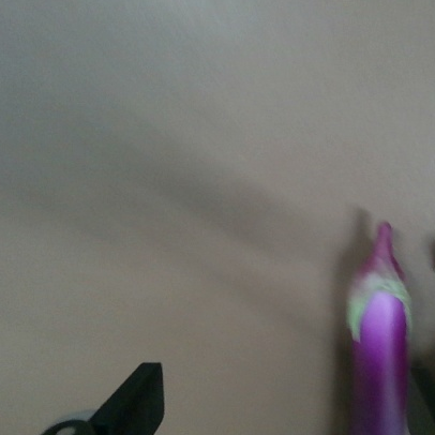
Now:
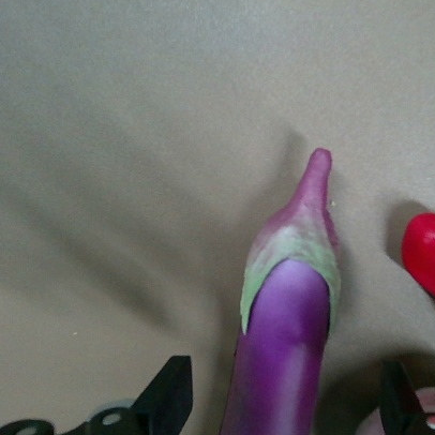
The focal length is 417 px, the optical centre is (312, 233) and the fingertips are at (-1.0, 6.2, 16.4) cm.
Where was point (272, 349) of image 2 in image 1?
[376, 348]
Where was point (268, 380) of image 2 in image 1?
[377, 368]
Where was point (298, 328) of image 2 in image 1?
[390, 333]
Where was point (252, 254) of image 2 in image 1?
[350, 291]
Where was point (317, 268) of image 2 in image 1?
[395, 294]
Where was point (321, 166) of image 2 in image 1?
[385, 232]
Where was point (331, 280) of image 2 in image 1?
[404, 299]
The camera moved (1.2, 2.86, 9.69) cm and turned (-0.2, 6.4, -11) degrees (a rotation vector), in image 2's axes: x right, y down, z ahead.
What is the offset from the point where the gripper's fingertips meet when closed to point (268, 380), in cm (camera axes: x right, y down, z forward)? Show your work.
Same point in image 1: (377, 368)
Lens distortion: small
With the camera's turn undone = (377, 368) rotated by (0.2, -6.4, 11) degrees = (304, 371)
Disparity in x = 304 − 268 = 36 px
Pixels from centre = 304 − 312 = -8 px
Depth = (focal length × move right − pixels from centre × move ahead) / disparity = (417 × 1.2 − (-8) × 9.69) / 36 = (500.4 − (-77.52)) / 36 = 577.92 / 36 = 16.1 cm
Right of the camera = (x − centre x) × depth / focal length = (268 − 312) × 16.1 / 417 = -1.7 cm
Down from the camera = (y − centre y) × depth / focal length = (380 − 233) × 16.1 / 417 = 5.7 cm
Offset = (right, down, depth) − fingertips = (-1.7, 5.7, 16.1) − (-1.0, 6.2, 16.4) = (-0.7, -0.5, -0.3) cm
Between the fingers? yes
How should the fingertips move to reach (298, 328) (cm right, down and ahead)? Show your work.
Same point in image 1: (390, 333)
Lens distortion: small
With the camera's turn undone = (390, 333) rotated by (0.2, -6.4, 11) degrees = (323, 339)
Disparity in x = 323 − 298 = 25 px
Pixels from centre = 323 − 312 = 11 px
Depth = (focal length × move right − pixels from centre × move ahead) / disparity = (417 × 1.2 − 11 × 9.69) / 25 = (500.4 − 106.59) / 25 = 393.81 / 25 = 15.8 cm
Right of the camera = (x − centre x) × depth / focal length = (298 − 312) × 15.8 / 417 = -0.5 cm
Down from the camera = (y − centre y) × depth / focal length = (328 − 233) × 15.8 / 417 = 3.6 cm
Offset = (right, down, depth) − fingertips = (-0.5, 3.6, 15.8) − (-1.0, 6.2, 16.4) = (0.5, -2.6, -0.6) cm
Between the fingers? no
